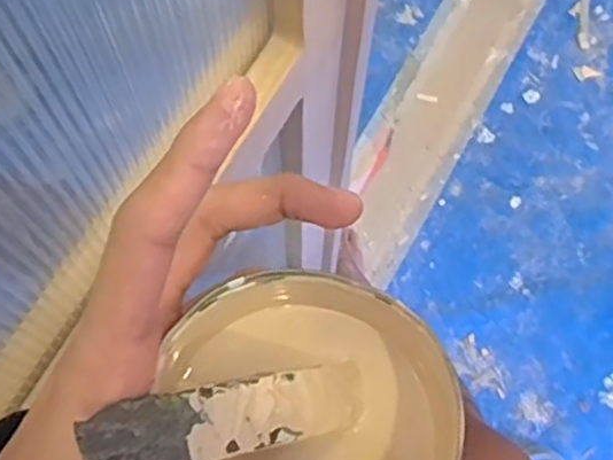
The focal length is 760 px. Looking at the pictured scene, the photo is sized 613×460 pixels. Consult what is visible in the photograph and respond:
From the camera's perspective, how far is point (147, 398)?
0.652 feet

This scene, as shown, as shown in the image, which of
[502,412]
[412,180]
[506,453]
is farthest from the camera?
[412,180]

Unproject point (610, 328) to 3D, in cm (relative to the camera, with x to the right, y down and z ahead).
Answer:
(49.4, 16.1, 125.0)

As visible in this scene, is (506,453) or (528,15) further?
(528,15)

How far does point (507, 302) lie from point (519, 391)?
0.144 meters

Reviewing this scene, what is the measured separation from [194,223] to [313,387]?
61 mm

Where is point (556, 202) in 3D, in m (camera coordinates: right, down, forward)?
(0.427, -0.047, 1.308)

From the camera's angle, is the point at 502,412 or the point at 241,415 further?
the point at 502,412

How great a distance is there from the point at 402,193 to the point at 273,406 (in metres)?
1.117

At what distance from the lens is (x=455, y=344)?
1.233 metres

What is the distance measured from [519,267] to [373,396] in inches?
42.73

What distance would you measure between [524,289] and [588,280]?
0.111 metres

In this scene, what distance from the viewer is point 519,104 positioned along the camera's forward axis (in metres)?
1.377

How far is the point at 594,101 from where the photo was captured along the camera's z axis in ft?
4.519

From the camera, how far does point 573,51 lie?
1408 mm

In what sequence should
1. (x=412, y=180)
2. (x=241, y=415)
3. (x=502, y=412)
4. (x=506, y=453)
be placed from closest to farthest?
(x=241, y=415), (x=506, y=453), (x=502, y=412), (x=412, y=180)

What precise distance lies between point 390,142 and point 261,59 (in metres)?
0.936

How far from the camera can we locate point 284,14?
1.321 ft

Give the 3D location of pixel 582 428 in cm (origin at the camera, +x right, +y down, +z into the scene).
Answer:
(42.6, 30.7, 118.5)

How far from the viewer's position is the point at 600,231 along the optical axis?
129.7cm

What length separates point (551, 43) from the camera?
1418 mm

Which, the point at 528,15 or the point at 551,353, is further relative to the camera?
the point at 528,15

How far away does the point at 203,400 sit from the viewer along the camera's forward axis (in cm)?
20.8
